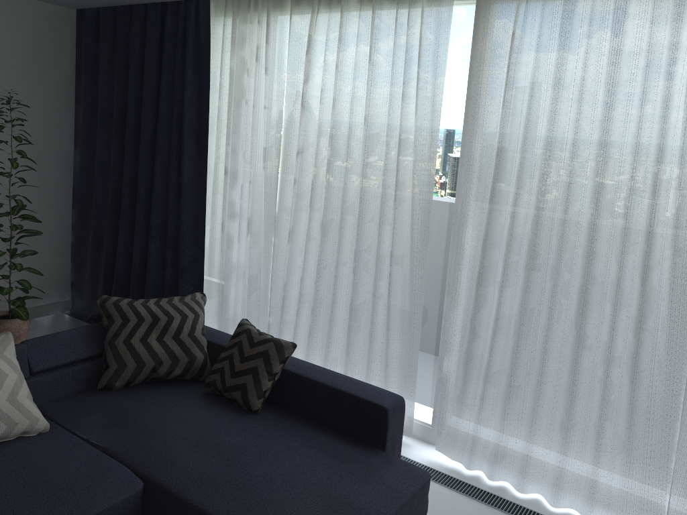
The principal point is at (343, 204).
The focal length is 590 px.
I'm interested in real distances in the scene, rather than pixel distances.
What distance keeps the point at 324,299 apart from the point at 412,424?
0.90 meters

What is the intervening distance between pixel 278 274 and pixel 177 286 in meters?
0.98

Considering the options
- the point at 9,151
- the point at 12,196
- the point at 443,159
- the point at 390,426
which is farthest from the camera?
the point at 9,151

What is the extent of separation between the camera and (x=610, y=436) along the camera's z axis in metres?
2.75

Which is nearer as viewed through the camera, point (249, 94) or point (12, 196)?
point (249, 94)

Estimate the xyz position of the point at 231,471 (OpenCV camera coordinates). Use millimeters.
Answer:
(-454, 1086, 2408)

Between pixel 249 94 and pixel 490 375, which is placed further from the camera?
pixel 249 94

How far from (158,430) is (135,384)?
568mm

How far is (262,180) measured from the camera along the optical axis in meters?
3.97

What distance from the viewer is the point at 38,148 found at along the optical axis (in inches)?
187

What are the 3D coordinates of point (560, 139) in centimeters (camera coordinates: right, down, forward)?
(103, -31, 280)

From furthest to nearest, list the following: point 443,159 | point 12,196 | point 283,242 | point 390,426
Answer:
point 12,196 → point 283,242 → point 443,159 → point 390,426

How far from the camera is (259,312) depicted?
403cm

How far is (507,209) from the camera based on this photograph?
9.82 feet

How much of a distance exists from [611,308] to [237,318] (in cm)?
243

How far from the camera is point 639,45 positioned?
2623 millimetres

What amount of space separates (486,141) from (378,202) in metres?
0.77

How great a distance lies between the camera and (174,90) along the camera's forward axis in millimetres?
4247

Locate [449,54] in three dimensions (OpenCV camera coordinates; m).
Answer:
(0.58, -0.82, 3.25)

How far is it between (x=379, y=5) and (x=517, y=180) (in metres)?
1.27

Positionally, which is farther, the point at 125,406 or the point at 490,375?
the point at 490,375

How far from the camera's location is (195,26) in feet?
13.5

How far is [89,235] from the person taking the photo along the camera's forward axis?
196 inches
